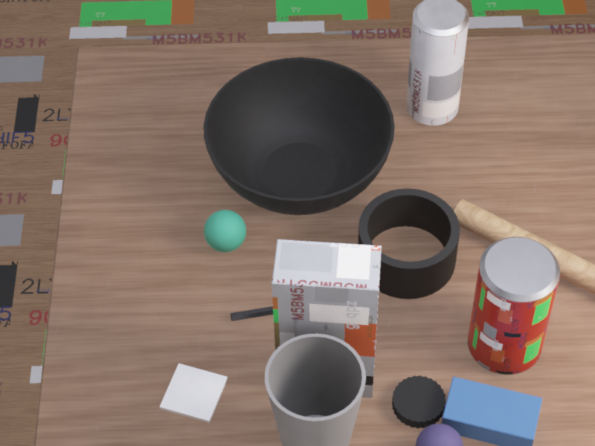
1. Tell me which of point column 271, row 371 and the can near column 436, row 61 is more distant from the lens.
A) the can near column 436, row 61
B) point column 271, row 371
A
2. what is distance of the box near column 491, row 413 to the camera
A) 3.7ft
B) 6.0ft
A
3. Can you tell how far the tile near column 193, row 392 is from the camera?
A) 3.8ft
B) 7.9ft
A
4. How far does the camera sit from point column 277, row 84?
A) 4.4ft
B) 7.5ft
A
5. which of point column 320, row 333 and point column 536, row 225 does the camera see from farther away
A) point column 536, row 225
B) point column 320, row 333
A
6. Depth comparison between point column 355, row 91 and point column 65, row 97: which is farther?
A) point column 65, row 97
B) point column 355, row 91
A
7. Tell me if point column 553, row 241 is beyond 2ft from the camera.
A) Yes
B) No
A
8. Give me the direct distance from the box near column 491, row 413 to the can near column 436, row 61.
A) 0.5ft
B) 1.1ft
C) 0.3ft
B
